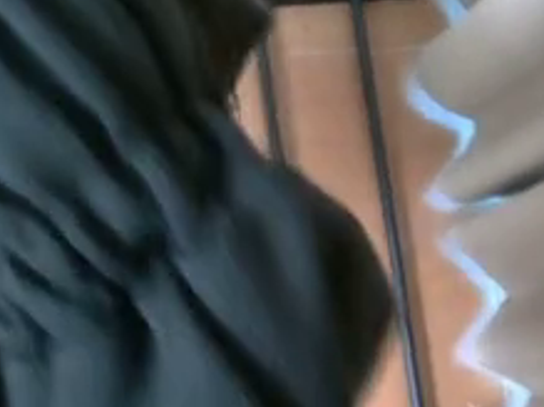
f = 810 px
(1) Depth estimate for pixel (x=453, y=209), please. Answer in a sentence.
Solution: From the lens, pixel (x=453, y=209) is about 51.5 in away.
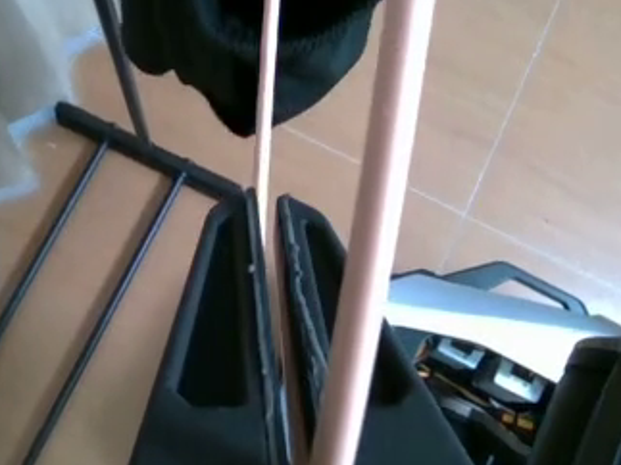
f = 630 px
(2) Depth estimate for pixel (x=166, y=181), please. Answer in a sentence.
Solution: From the lens, pixel (x=166, y=181) is about 47.9 in away.
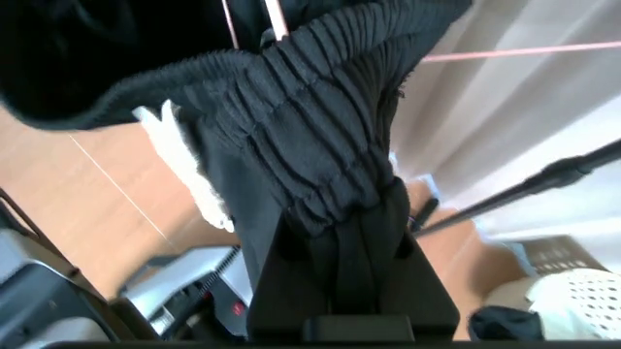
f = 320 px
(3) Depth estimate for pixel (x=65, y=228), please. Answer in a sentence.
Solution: From the lens, pixel (x=65, y=228) is about 48.3 in away.
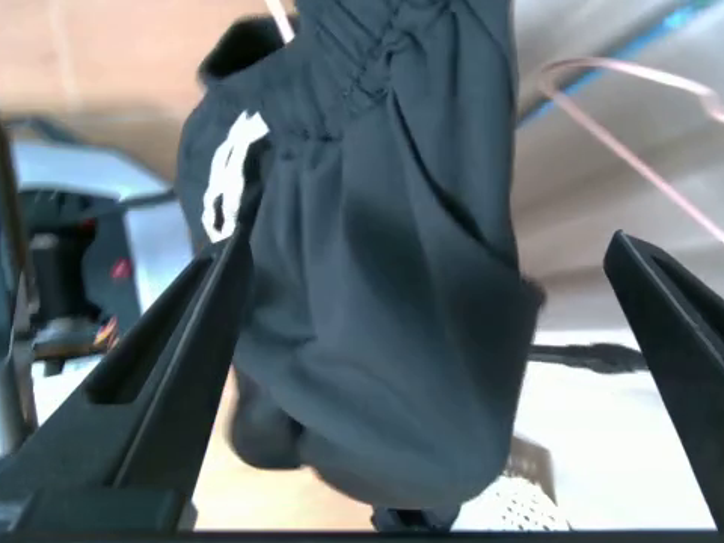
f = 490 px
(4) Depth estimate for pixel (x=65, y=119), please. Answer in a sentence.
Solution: From the lens, pixel (x=65, y=119) is about 44.9 in away.
